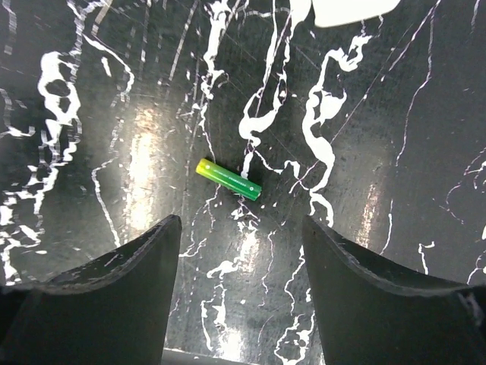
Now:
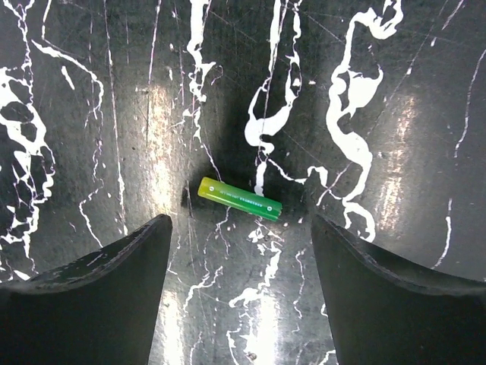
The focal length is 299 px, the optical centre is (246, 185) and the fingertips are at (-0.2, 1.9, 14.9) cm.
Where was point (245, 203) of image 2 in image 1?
[233, 183]
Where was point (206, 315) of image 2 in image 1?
[186, 283]
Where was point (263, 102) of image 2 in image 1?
[256, 105]
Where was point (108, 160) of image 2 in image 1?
[125, 136]
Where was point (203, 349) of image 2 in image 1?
[177, 317]
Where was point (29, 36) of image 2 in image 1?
[84, 32]
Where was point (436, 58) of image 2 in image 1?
[384, 89]
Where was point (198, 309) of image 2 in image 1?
[179, 277]
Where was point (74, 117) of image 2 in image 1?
[104, 98]
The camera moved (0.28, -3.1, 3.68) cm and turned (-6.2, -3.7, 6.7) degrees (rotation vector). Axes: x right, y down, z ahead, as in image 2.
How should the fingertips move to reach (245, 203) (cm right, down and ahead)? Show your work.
Match in image 1: (233, 183)
Lens distortion: small
Corrected for the turn = (233, 183) rotated by (6.2, 3.7, -6.7) degrees = (250, 151)
Shift in y = 151 - 203 = -52 px
Pixels from centre = 151 - 185 = -34 px
Depth = (focal length * move down - pixels from centre * move ahead) / shift = (299 * (-3.1) - (-34) * 3.68) / (-52) = (-926.9 - (-125.12)) / (-52) = -801.78 / (-52) = 15.4 cm
Right of the camera = (x - centre x) * depth / focal length = (245 - 246) * 15.4 / 299 = -0.1 cm
Down from the camera = (y - centre y) * depth / focal length = (203 - 185) * 15.4 / 299 = 0.9 cm
Offset = (right, down, depth) - fingertips = (-0.1, 0.9, 15.4) - (-0.2, 1.9, 14.9) = (0.1, -1.0, 0.5) cm
Between the fingers? maybe
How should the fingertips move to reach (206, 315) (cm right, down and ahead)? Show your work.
Match in image 1: (186, 283)
Lens distortion: small
Corrected for the turn = (186, 283) rotated by (6.2, 3.7, -6.7) degrees = (217, 252)
Shift in y = 252 - 315 = -63 px
Pixels from centre = 252 - 185 = 67 px
Depth = (focal length * move down - pixels from centre * move ahead) / shift = (299 * (-3.1) - 67 * 3.68) / (-63) = (-926.9 - 246.56) / (-63) = -1173.46 / (-63) = 18.6 cm
Right of the camera = (x - centre x) * depth / focal length = (206 - 246) * 18.6 / 299 = -2.5 cm
Down from the camera = (y - centre y) * depth / focal length = (315 - 185) * 18.6 / 299 = 8.1 cm
Offset = (right, down, depth) - fingertips = (-2.5, 8.1, 18.6) - (-0.2, 1.9, 14.9) = (-2.3, 6.2, 3.7) cm
Between the fingers? no
